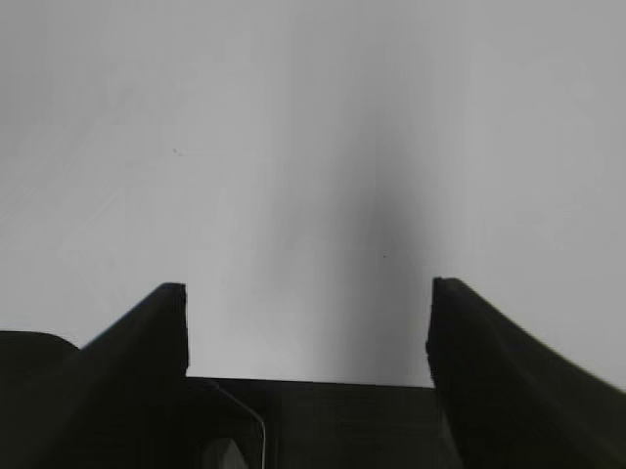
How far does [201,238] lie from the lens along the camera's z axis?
33.5cm

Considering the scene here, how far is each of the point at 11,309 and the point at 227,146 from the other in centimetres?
18.3

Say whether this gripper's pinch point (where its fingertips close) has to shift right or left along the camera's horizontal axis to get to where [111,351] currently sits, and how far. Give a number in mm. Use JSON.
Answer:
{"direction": "left", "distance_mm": 35}

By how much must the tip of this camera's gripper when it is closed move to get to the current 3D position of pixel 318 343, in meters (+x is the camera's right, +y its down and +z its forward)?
(0.003, 0.061, 0.205)

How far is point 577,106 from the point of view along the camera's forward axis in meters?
0.353

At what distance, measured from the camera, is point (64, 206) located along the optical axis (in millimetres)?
338

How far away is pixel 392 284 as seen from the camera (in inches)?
13.07

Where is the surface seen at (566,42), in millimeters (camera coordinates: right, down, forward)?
(188, -130, 362)

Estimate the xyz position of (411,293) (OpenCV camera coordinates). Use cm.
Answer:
(6.6, 5.3, 33.1)

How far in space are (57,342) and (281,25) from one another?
275 mm

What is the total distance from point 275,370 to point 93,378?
0.258m

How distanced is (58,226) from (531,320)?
0.333m

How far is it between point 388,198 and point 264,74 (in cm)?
13.0

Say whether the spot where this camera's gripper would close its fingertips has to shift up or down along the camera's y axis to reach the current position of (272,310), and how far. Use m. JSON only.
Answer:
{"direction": "down", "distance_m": 0.039}

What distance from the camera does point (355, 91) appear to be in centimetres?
35.4

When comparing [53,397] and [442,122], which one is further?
[442,122]

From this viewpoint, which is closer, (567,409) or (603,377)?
(567,409)

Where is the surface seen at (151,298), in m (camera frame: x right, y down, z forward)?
(-0.036, 0.018, 0.107)

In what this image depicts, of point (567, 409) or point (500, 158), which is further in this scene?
point (500, 158)

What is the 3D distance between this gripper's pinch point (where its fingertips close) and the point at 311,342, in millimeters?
214

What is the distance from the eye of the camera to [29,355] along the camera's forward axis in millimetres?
322

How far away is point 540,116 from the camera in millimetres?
352

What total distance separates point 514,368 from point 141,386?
0.067 m

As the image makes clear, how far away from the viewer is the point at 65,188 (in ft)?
1.118

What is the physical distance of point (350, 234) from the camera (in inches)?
13.25
